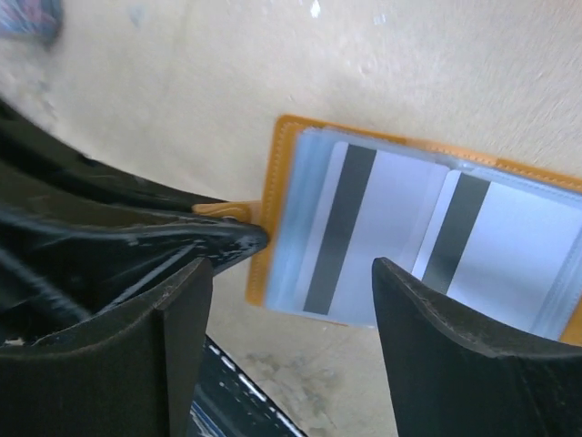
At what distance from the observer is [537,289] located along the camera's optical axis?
158mm

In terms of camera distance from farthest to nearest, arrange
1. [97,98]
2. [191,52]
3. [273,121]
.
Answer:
[97,98] → [191,52] → [273,121]

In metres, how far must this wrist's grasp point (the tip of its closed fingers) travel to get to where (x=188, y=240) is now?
0.045

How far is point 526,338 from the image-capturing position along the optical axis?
73 mm

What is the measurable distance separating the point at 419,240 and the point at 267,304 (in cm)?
8.1

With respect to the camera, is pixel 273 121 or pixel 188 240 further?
pixel 273 121

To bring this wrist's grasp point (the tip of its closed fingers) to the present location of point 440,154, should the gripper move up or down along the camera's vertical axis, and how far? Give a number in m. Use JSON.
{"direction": "up", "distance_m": 0.047}

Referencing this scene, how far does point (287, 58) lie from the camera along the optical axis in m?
0.219

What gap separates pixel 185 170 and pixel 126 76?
0.297 feet

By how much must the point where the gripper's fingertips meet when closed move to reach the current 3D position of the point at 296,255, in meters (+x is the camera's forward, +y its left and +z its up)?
(0.041, -0.003, 0.000)

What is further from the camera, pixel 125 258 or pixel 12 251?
pixel 125 258

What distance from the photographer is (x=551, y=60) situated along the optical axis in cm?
15.2

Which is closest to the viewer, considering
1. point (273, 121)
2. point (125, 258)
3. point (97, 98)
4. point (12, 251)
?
point (12, 251)

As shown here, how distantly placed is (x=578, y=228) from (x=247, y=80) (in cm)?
18.3

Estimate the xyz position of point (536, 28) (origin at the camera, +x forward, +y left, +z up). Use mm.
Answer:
(153, -97, 74)

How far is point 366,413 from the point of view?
0.749 feet

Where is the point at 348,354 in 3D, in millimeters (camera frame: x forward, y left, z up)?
(228, -34, -79)

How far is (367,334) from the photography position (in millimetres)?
219

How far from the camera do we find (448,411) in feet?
0.245

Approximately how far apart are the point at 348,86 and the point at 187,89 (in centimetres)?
11.9

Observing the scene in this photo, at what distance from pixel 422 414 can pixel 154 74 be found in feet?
0.900

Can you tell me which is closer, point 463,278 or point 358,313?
point 463,278

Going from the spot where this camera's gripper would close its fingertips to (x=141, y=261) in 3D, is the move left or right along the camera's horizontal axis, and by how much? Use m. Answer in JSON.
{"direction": "left", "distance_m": 0.061}

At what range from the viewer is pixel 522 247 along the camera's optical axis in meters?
0.159

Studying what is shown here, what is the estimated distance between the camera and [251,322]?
269 mm

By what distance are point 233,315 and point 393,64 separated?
0.624 feet

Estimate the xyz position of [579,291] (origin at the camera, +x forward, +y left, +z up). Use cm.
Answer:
(15.5, -11.6, -2.9)
